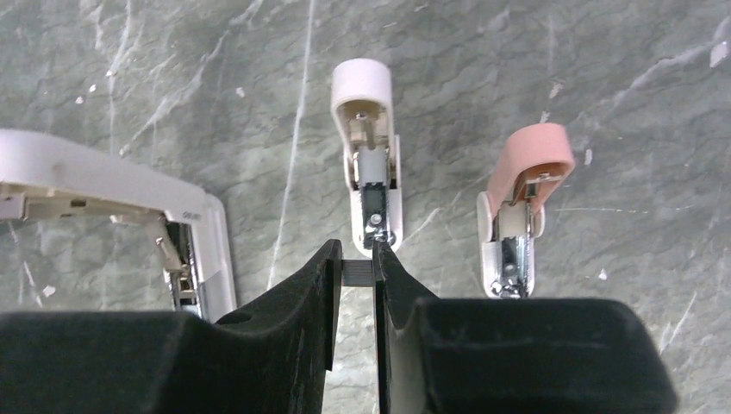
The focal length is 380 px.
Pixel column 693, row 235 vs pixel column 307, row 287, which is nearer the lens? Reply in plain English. That would be pixel column 307, row 287.
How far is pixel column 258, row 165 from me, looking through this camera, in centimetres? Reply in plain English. About 20.9cm.
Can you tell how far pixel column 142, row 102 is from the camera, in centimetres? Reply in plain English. Somewhere near 20.6cm.
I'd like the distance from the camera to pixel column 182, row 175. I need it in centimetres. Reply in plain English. It's about 21.3cm away.
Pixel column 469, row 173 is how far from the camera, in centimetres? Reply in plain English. Approximately 20.2cm.
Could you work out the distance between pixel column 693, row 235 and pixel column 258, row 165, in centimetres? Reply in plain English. It comes to 24.1cm.
